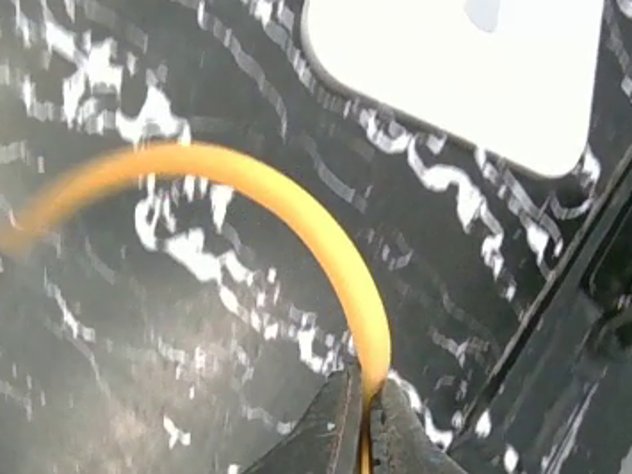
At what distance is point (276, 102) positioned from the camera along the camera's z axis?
1.365 ft

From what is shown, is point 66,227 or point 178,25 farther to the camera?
point 178,25

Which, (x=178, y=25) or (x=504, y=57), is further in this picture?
(x=504, y=57)

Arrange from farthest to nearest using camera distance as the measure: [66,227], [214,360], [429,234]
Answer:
[429,234], [214,360], [66,227]

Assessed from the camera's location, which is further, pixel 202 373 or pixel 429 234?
pixel 429 234

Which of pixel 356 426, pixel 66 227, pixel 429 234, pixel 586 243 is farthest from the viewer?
pixel 586 243

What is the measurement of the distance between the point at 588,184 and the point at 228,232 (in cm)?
28.0

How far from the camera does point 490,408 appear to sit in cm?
45.5

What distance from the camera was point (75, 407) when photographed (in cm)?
33.8

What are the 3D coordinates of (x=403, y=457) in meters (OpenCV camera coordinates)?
(0.011, 0.028, 0.094)

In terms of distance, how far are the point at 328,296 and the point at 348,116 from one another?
0.339 feet

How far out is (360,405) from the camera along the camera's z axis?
0.387 feet

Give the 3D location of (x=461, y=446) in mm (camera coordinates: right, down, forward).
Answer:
(86, 123, 440)

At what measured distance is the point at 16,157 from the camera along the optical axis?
34.5 centimetres

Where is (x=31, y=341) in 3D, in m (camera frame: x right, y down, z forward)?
(-0.121, 0.045, 0.335)

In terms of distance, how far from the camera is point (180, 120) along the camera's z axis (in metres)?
0.387

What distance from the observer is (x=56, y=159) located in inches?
13.94

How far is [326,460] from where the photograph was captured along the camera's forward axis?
93 mm

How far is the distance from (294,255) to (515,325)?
161 millimetres

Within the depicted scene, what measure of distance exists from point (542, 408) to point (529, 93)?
202 mm

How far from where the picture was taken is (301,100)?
42.4 cm

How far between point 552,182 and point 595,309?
9.2 cm

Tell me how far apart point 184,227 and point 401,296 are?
0.131 meters
